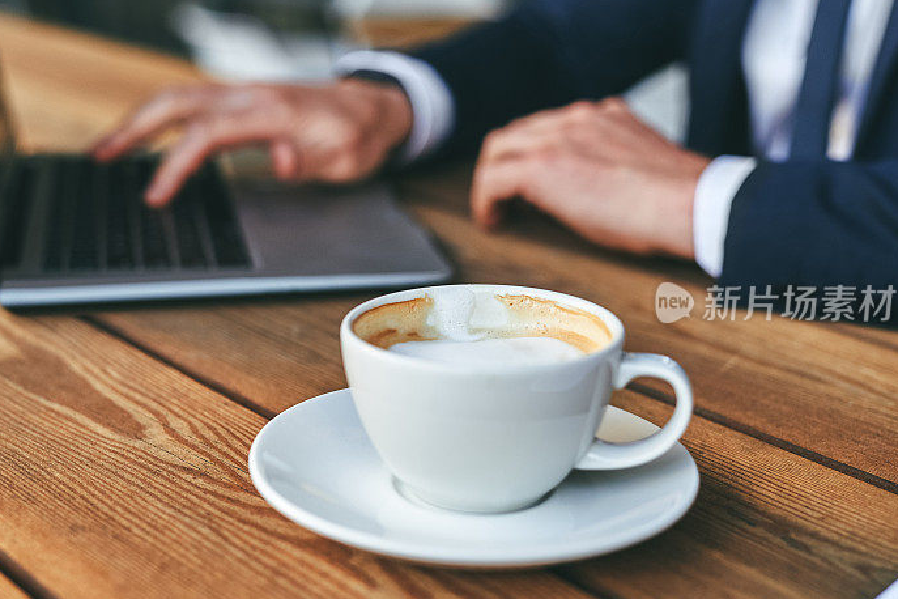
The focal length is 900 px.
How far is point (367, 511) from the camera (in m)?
0.351
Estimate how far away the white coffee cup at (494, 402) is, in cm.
33.4
